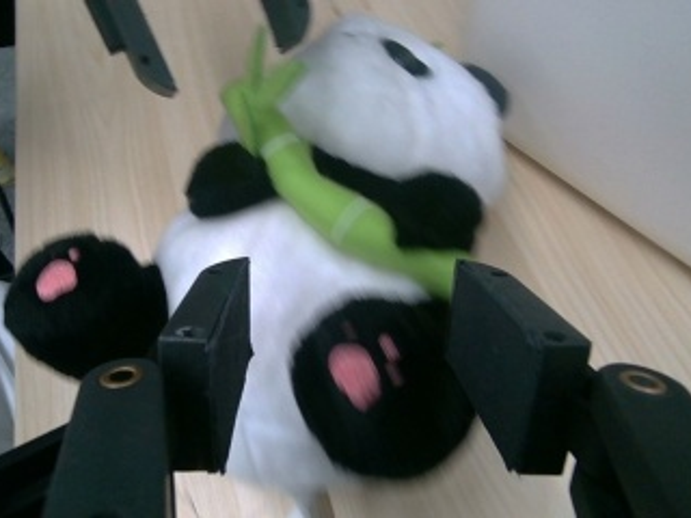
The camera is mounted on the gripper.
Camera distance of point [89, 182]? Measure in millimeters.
301 millimeters.
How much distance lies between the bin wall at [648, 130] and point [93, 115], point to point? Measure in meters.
0.344 meters.
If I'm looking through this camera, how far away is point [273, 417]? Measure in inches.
6.1 inches.
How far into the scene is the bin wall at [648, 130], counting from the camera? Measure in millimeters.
228 millimeters.
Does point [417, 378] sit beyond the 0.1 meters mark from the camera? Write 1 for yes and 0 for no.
1
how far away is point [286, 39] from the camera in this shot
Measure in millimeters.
169 millimeters.
